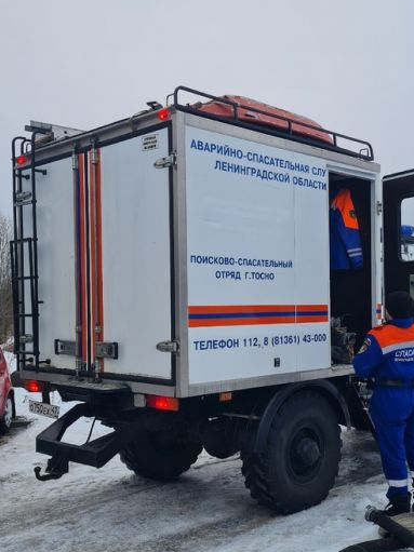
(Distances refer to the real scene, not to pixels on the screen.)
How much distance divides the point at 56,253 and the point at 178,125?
1.68 metres

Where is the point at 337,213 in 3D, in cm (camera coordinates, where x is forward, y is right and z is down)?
(627, 124, -59)

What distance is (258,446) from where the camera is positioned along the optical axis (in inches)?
196

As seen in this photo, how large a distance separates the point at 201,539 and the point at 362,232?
10.8 feet

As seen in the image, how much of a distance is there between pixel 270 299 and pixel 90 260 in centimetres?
146

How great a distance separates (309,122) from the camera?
5.91 meters

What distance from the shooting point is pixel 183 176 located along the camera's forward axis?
468cm

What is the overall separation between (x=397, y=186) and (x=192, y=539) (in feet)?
14.5

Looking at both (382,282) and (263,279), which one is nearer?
(263,279)

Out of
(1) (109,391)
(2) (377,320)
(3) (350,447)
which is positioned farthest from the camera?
(3) (350,447)

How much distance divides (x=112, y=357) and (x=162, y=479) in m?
2.00

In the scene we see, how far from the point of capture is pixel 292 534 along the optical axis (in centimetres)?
477

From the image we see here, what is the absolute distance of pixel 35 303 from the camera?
5.81m

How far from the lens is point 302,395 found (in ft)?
17.9

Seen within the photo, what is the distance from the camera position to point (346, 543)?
14.7 ft

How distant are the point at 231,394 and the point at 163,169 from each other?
1.79 metres

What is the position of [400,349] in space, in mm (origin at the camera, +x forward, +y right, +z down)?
(4869, 1451, 550)

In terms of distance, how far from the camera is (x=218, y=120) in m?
5.02

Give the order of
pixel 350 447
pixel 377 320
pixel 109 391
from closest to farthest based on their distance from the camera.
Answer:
pixel 109 391 < pixel 377 320 < pixel 350 447

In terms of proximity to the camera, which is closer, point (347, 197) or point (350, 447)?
point (347, 197)

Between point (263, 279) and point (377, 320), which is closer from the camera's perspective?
point (263, 279)

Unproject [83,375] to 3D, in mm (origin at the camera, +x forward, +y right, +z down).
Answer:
(5334, -979, 795)

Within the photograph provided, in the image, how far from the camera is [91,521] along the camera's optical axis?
210 inches
